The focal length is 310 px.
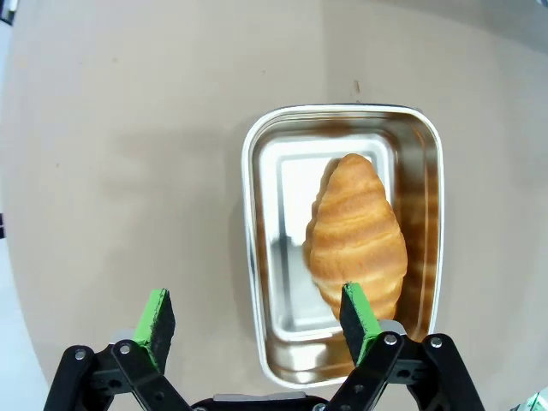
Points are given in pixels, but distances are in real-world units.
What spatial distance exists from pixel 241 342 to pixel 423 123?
0.710ft

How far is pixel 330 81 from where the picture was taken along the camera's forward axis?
220 millimetres

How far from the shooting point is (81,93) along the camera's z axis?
0.203m

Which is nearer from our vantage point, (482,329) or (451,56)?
(451,56)

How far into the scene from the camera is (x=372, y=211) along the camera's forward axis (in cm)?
19.8

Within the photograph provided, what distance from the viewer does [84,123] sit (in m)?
0.207

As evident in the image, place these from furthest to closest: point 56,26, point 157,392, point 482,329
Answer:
point 482,329
point 56,26
point 157,392

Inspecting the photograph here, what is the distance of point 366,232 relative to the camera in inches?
7.67

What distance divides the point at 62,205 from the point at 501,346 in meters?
0.481

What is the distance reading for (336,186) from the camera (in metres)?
0.207

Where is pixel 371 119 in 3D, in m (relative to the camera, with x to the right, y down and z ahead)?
(0.067, -0.063, 0.203)

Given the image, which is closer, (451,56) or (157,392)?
(157,392)

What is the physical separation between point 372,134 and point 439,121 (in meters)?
0.067

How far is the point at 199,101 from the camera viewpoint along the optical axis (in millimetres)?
214

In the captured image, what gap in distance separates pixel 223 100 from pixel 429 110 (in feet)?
0.545

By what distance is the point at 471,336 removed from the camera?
0.267 meters

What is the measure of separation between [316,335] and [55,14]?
36.9cm

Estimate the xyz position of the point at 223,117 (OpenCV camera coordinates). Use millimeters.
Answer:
(-37, -67, 217)

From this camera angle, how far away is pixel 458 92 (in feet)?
0.750

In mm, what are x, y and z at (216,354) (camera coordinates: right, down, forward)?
(-49, 123, 243)

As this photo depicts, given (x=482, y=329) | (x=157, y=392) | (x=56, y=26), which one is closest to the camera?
(x=157, y=392)

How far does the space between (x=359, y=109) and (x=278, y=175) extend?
0.258ft

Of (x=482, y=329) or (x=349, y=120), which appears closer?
(x=349, y=120)
